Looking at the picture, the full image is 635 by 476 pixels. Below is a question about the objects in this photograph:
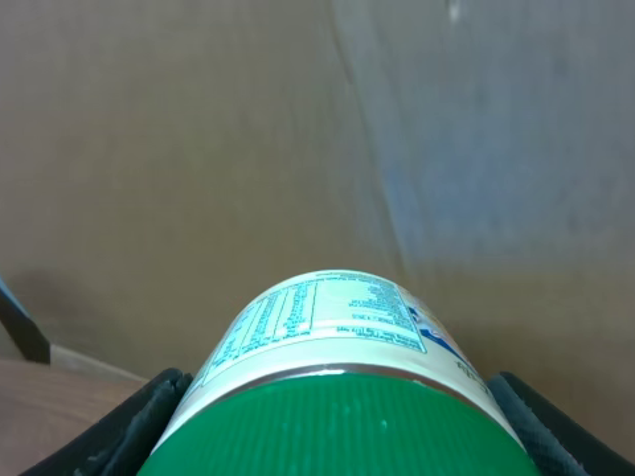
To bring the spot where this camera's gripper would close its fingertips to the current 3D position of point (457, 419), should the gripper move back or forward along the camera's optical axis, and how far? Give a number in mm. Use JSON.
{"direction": "back", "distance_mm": 34}

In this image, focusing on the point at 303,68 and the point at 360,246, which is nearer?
the point at 303,68

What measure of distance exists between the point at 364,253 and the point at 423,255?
3.2cm

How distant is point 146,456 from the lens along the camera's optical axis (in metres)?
0.073

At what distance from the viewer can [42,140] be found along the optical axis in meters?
0.316

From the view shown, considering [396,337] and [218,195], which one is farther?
[218,195]

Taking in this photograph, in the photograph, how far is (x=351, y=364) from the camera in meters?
0.068

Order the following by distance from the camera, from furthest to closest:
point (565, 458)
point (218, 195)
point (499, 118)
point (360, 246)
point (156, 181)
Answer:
point (156, 181)
point (218, 195)
point (360, 246)
point (499, 118)
point (565, 458)

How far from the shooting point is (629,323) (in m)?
0.161

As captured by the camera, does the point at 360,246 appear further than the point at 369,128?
Yes

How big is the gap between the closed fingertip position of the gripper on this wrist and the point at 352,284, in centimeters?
2.4

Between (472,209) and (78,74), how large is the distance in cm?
23.7

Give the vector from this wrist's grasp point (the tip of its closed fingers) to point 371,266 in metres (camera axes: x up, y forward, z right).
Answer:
(0.020, 0.123, 0.021)

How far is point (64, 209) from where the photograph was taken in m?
0.350

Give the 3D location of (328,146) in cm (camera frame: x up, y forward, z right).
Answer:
(4.2, 19.5, 0.5)

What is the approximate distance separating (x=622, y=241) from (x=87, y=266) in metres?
0.382

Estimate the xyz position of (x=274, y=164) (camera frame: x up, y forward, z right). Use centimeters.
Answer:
(3.7, 21.7, -2.1)

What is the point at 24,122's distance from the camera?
0.317m

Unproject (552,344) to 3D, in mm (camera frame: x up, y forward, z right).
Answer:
(-48, 185, 106)

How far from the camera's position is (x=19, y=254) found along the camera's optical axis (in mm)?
441

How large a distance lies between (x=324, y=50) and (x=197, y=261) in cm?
17.2

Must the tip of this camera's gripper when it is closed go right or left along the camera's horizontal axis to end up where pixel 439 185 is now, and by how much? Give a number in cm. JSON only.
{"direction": "right", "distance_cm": 4.4}

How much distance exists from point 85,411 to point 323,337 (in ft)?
1.376

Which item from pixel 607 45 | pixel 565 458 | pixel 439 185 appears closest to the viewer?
pixel 565 458

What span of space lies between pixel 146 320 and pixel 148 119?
19.2cm

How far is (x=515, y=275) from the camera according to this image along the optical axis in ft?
0.583

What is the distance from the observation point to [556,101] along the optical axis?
0.453 ft
